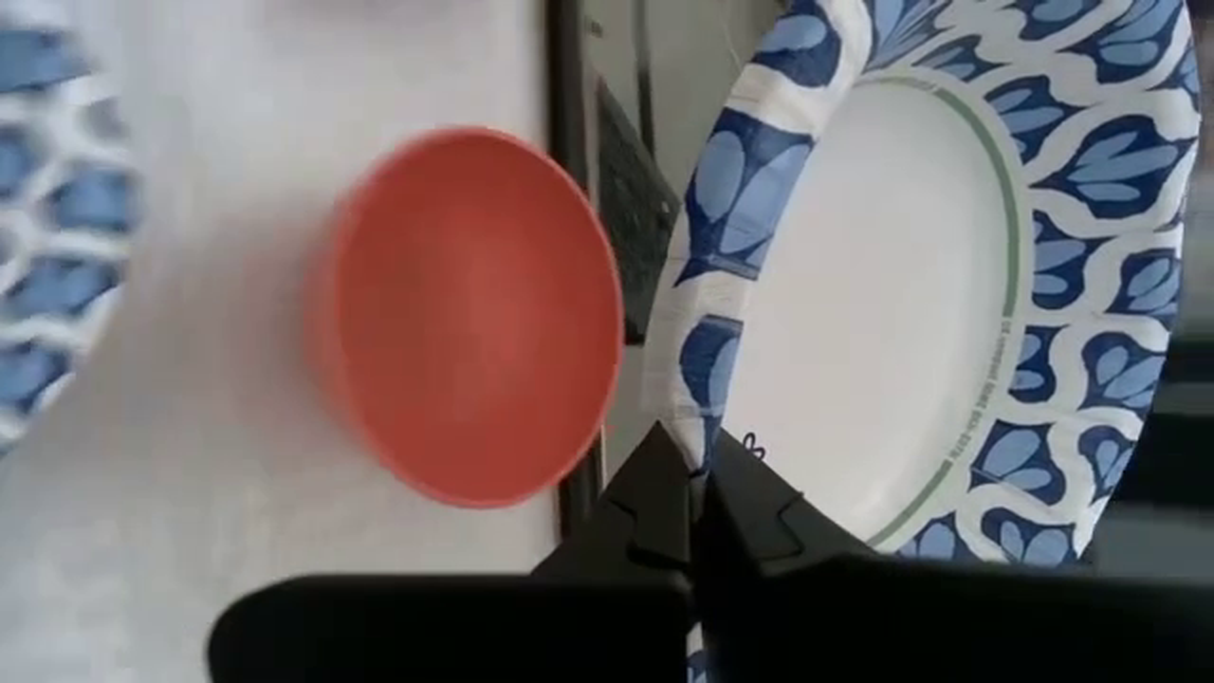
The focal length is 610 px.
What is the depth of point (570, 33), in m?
0.376
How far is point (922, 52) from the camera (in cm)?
13.0
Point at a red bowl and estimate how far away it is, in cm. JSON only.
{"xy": [469, 312], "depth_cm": 30.7}
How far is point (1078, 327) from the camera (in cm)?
17.5
